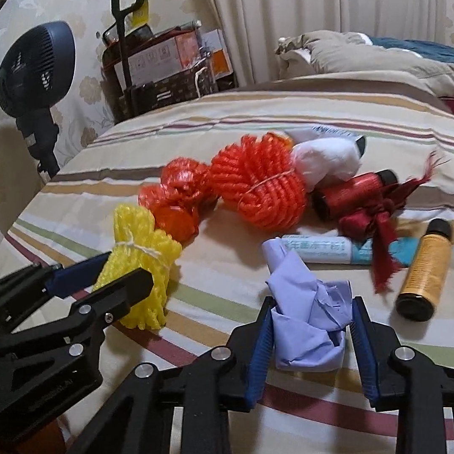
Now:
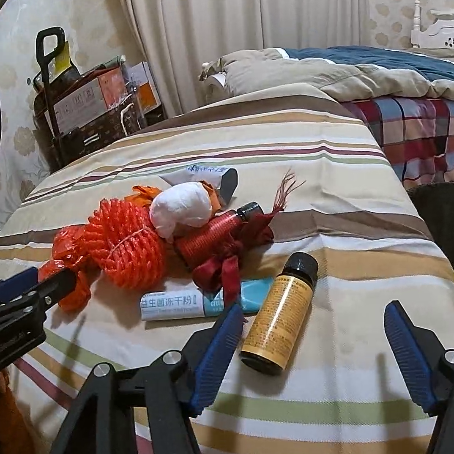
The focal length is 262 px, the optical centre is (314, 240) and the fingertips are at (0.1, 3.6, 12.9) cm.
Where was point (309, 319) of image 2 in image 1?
[446, 277]
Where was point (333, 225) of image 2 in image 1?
out of view
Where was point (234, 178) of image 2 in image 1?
[363, 145]
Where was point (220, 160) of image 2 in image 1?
[336, 128]
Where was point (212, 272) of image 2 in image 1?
[366, 223]
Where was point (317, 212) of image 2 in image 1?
[441, 190]
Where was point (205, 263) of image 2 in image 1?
[355, 215]
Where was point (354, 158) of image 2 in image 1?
out of view
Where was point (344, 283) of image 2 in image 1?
out of view
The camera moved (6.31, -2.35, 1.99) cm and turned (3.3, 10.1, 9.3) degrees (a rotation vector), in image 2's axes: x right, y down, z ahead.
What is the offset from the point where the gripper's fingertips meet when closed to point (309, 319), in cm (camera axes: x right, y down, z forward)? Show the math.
Same point in image 1: (446, 277)
Lens distortion: too large to triangulate
Depth by eye ≈ 14.3 cm
Right of the camera = (x - centre x) · depth / focal length = (309 - 314) · 14.3 / 262 = -0.3 cm
Down from the camera = (y - centre y) · depth / focal length = (319 - 240) · 14.3 / 262 = 4.3 cm
Offset = (right, down, depth) - fingertips = (-0.3, 4.3, 14.3) - (0.1, 3.6, 12.9) = (-0.4, 0.7, 1.4) cm
Between the fingers? maybe
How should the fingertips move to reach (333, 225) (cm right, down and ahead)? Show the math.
Same point in image 1: out of view, so can't triangulate
Depth by eye ≈ 19.1 cm
Right of the camera = (x - centre x) · depth / focal length = (333 - 314) · 19.1 / 262 = 1.4 cm
Down from the camera = (y - centre y) · depth / focal length = (225 - 240) · 19.1 / 262 = -1.1 cm
Offset = (right, down, depth) - fingertips = (1.4, -1.1, 19.1) - (0.1, 3.6, 12.9) = (1.3, -4.7, 6.2) cm
Between the fingers? no
